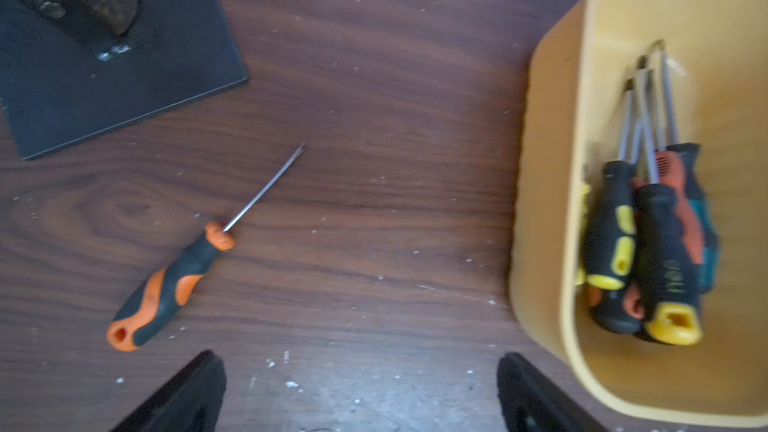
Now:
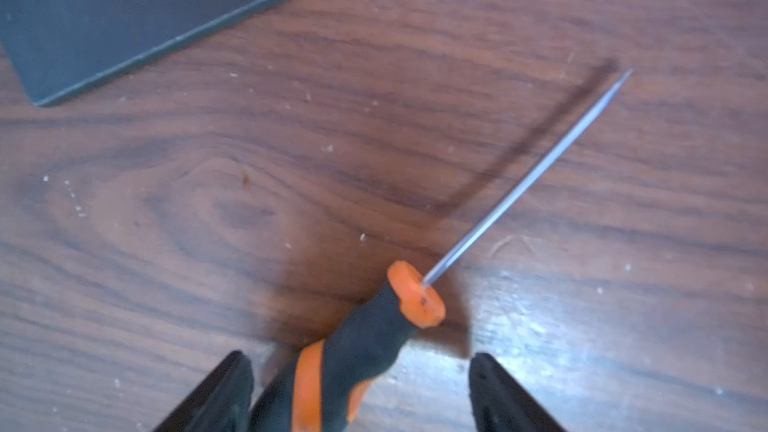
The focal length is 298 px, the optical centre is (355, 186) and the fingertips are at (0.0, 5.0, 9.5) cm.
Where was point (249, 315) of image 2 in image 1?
[132, 267]
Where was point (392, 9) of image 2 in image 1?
[205, 117]
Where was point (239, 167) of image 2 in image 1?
[132, 185]
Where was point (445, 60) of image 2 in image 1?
[230, 135]
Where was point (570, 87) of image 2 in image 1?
[282, 144]
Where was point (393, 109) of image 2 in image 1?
[209, 155]
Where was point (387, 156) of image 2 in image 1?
[207, 175]
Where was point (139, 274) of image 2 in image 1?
[65, 249]
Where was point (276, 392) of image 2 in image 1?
[136, 293]
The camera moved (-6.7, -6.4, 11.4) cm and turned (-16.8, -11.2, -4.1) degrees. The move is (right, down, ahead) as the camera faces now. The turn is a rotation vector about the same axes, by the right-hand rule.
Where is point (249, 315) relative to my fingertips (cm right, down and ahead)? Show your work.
In image 1: (132, 267)
Lens distortion: small
Without the rotation = (132, 267) rotated by (16.8, 11.2, 4.1) degrees = (215, 162)
Parallax in y = 162 - 315 = -153 px
Pixels from centre = 162 - 186 = -24 px
Depth = (focal length * move down - pixels from centre * move ahead) / parallax = (298 * (-6.4) - (-24) * 11.4) / (-153) = (-1907.2 - (-273.6)) / (-153) = -1633.6 / (-153) = 10.7 cm
Right of the camera ~ -3.8 cm
Down from the camera ~ 4.3 cm
Offset = (right, down, depth) - fingertips = (-3.8, 4.3, 10.7) - (0.0, 5.0, 9.5) = (-3.8, -0.7, 1.2) cm
Between the fingers? maybe
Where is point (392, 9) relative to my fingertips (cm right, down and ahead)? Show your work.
In image 1: (205, 117)
Lens distortion: small
Without the rotation = (205, 117) rotated by (16.8, 11.2, 4.1) degrees = (268, 15)
Parallax in x = 268 - 392 = -124 px
Pixels from centre = 268 - 355 = -87 px
Depth = (focal length * move right - pixels from centre * move ahead) / parallax = (298 * (-6.7) - (-87) * 11.4) / (-124) = (-1996.6 - (-991.8)) / (-124) = -1004.8 / (-124) = 8.1 cm
Right of the camera ~ 1.0 cm
Down from the camera ~ -4.5 cm
Offset = (right, down, depth) - fingertips = (1.0, -4.5, 8.1) - (0.0, 5.0, 9.5) = (1.0, -9.5, -1.4) cm
Between the fingers? no
